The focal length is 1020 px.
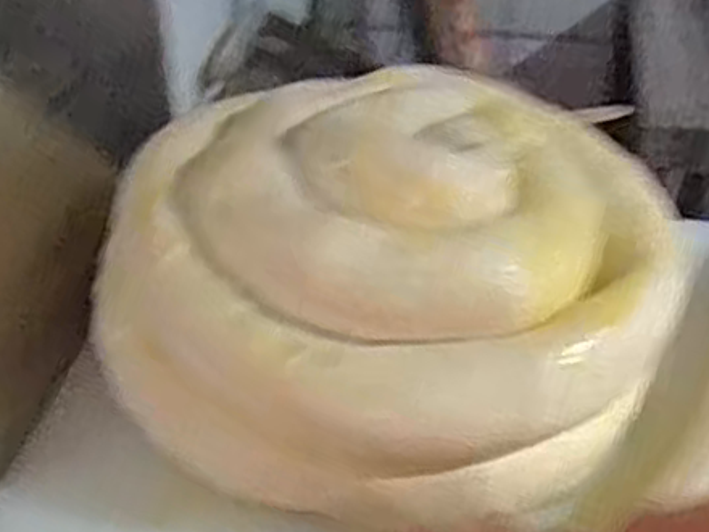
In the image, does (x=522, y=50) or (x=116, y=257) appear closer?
(x=116, y=257)

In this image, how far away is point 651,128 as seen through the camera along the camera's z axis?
1048 mm

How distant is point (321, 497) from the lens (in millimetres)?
564

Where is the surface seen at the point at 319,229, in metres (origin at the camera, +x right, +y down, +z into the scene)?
(-0.019, -0.020, 0.564)

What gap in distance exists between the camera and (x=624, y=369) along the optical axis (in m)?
0.569

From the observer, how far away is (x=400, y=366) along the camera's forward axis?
1.794 feet

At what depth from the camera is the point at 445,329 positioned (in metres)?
0.549

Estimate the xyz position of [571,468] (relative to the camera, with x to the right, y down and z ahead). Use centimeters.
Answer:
(12.6, 11.8, 59.9)

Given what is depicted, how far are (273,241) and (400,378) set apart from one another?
104mm

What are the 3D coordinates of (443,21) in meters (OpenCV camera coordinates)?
(0.122, -0.335, 1.435)

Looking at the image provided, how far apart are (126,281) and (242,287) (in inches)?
3.60

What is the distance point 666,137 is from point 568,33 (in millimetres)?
424

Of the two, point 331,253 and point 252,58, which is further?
point 252,58

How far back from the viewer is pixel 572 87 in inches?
58.98

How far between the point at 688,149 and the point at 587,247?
0.517 metres

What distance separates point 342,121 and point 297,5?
871 mm

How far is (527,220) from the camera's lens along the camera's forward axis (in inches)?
23.44

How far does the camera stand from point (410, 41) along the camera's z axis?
4.761 feet

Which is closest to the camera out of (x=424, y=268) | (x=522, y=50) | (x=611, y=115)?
(x=424, y=268)

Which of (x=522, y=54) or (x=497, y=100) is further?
(x=522, y=54)

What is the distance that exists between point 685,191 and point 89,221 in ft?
2.146

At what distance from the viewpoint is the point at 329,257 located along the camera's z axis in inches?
21.94

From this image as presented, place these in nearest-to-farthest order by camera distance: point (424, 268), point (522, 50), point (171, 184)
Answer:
point (424, 268), point (171, 184), point (522, 50)
